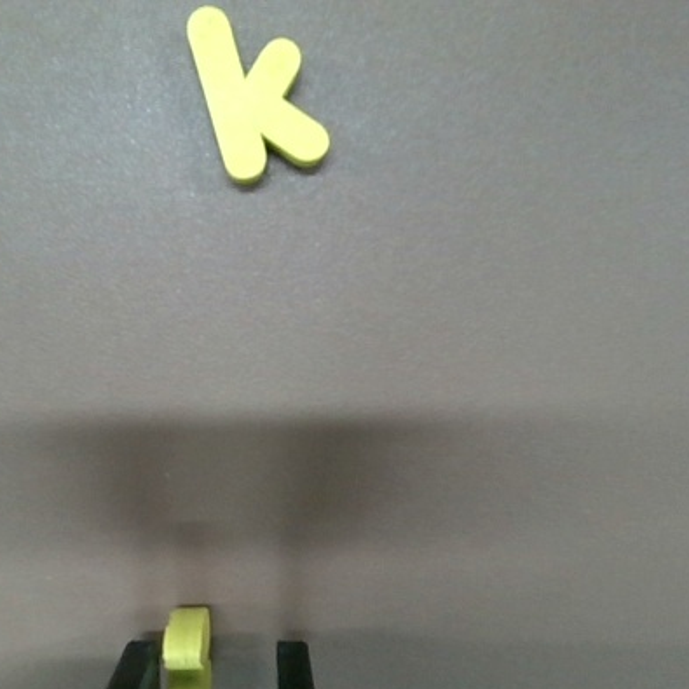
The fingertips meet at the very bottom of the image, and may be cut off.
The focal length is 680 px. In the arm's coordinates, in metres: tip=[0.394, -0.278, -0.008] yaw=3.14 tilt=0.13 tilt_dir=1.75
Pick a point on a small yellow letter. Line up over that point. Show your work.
Small yellow letter: at (189, 642)
Going straight down, the gripper lands at: (215, 681)
Error right in the picture ~ -0.005 m
Error up in the picture ~ 0.016 m
Picture right, in the arm's axes = (cos(yaw), sin(yaw)) = (cos(3.14), sin(3.14)) = (-1.000, 0.002)
Picture up, in the arm's axes = (-sin(yaw), cos(yaw)) = (-0.002, -1.000)
Move = error right * picture right + error up * picture up = -0.005 * (-1.000, 0.002) + 0.016 * (-0.002, -1.000) = (0.005, -0.016) m
New position = tip + move = (0.394, -0.278) + (0.005, -0.016) = (0.399, -0.294) m
Length of the move = sqrt(0.005**2 + (-0.016)**2) = 0.017 m
Lined up already (within 0.02 m)? 0.017 < 0.02, so yes
